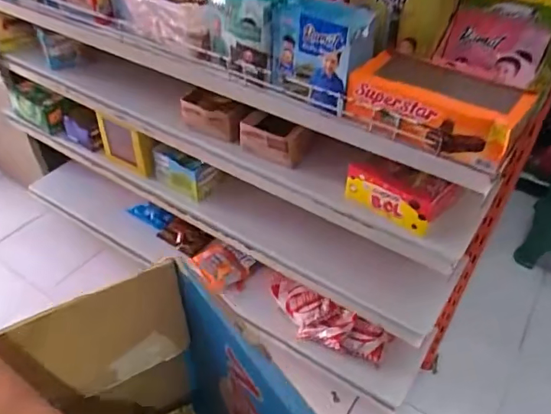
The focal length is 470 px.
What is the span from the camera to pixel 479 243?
873mm

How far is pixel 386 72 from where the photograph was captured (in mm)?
635

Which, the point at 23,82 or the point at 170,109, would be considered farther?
the point at 23,82

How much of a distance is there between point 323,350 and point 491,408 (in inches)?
19.65

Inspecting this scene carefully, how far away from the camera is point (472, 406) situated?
1.19 metres

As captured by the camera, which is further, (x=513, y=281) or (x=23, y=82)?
(x=513, y=281)

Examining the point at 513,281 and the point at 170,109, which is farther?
the point at 513,281

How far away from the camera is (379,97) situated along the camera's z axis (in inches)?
22.67

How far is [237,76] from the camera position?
2.305 ft

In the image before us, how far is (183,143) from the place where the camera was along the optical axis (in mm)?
883

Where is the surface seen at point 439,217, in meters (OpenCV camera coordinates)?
(0.243, 0.015, 0.690)

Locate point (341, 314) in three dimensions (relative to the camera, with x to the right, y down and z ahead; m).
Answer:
(0.150, 0.247, 1.071)

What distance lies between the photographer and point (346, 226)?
29.57 inches

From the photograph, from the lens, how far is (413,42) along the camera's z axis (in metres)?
0.64

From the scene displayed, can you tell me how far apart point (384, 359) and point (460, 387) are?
36.2 cm

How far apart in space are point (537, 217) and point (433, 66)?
1.13 metres

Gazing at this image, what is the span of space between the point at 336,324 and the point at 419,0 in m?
0.69

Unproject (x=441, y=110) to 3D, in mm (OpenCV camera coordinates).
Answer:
(193, -112, 540)

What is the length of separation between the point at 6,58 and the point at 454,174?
1.01m

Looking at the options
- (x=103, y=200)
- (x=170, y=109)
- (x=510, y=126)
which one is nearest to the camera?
(x=510, y=126)

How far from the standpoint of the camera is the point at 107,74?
3.263 ft

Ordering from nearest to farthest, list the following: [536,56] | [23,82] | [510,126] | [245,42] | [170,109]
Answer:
[510,126] < [536,56] < [245,42] < [170,109] < [23,82]

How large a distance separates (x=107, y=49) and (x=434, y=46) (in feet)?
1.89
